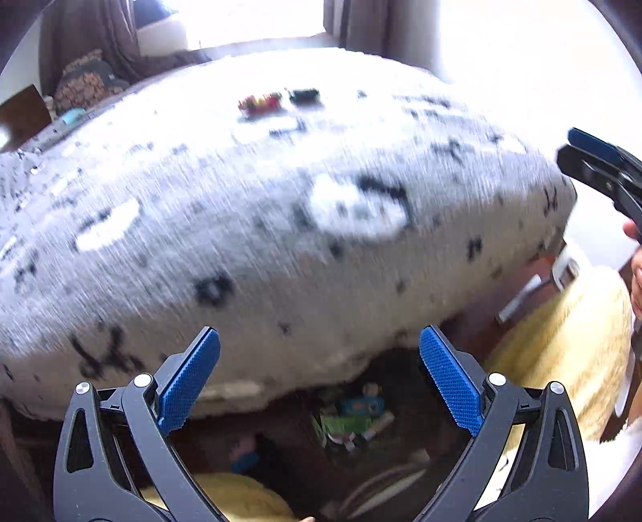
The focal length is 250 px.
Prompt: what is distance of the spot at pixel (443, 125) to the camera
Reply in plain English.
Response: I'd estimate 32.7 cm.

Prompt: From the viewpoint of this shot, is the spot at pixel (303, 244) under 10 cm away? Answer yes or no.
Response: No.

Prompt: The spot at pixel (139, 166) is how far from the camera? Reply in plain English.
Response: The depth is 25.1 cm.

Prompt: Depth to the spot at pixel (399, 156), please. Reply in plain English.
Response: About 24.4 cm.

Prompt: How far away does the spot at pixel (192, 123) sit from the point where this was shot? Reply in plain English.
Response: 33.1 cm.

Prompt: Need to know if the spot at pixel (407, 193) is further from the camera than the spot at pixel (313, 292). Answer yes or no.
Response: Yes.

